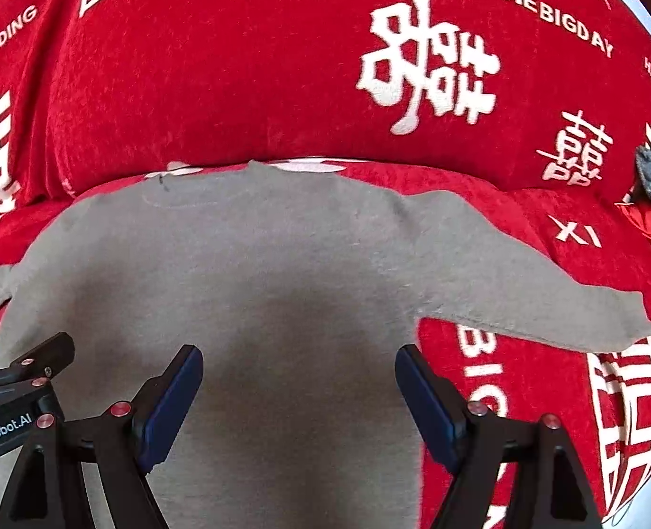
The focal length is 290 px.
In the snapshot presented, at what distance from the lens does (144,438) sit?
56 millimetres

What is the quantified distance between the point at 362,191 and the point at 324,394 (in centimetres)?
21.2

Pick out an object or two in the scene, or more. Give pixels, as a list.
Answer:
- sleeve cuff (628,323)

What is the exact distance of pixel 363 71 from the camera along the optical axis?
0.273 metres

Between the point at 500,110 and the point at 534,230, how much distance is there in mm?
177

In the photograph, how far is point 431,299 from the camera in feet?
0.678

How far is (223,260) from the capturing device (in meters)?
0.231

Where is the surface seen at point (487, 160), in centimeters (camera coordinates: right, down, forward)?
(24.1, -15.2, 36.4)

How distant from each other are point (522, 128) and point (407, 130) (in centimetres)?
19.7

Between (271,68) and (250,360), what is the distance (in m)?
0.295

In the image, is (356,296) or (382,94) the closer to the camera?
(356,296)

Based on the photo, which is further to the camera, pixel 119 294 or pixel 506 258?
pixel 506 258

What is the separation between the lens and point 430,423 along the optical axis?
0.077 metres

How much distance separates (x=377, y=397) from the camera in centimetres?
15.9

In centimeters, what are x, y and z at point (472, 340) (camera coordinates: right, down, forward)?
(11.1, 5.5, 19.3)

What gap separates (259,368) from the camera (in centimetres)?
17.1

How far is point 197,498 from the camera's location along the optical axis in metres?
0.114

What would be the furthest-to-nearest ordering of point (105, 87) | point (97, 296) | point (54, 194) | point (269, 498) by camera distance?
1. point (54, 194)
2. point (105, 87)
3. point (97, 296)
4. point (269, 498)
